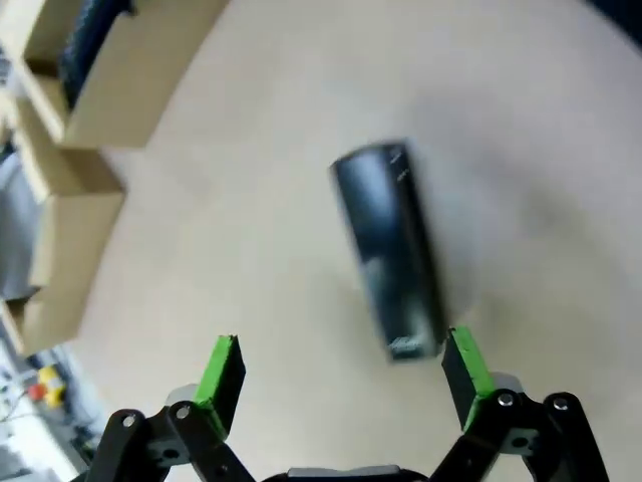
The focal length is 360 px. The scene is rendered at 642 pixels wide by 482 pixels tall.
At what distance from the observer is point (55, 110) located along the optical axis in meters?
0.221

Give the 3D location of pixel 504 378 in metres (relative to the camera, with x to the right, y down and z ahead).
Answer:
(0.059, 0.042, 0.102)

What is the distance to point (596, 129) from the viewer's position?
15.8cm

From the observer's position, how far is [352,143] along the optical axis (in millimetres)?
220

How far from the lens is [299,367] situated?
25.5 centimetres

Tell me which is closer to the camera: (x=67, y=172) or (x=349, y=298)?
(x=349, y=298)

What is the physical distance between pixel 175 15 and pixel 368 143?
0.173 metres

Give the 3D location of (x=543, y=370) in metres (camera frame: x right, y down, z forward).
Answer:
(0.137, 0.075, 0.187)

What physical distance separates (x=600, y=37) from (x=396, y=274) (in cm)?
19.3

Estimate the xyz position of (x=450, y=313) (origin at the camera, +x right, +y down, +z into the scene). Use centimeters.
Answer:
(7.8, 3.9, 20.8)

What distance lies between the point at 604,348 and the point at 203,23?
0.364 metres

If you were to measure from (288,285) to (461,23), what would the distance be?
0.206 meters

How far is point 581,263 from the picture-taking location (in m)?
0.173

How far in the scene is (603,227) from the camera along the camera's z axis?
0.165m

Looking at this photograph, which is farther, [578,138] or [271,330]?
[271,330]

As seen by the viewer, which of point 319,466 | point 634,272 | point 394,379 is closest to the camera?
point 634,272

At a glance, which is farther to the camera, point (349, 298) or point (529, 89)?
point (349, 298)

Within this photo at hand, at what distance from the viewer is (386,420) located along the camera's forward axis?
233 mm

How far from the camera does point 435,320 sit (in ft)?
0.592

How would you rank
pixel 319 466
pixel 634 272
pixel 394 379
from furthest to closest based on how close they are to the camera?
pixel 319 466 → pixel 394 379 → pixel 634 272

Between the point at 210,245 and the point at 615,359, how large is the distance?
0.298 m

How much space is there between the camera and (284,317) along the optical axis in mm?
254

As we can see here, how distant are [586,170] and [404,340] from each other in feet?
0.465
